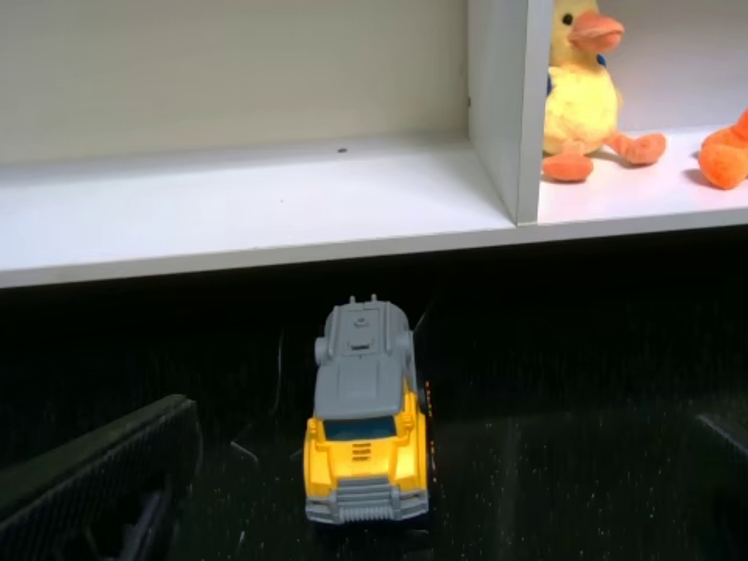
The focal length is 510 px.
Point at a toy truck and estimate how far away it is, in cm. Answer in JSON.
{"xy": [365, 437], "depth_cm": 22.5}
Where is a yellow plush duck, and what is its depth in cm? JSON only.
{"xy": [583, 100], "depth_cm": 33.8}
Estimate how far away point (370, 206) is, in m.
0.337
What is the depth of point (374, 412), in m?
0.220
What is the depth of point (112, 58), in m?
0.413
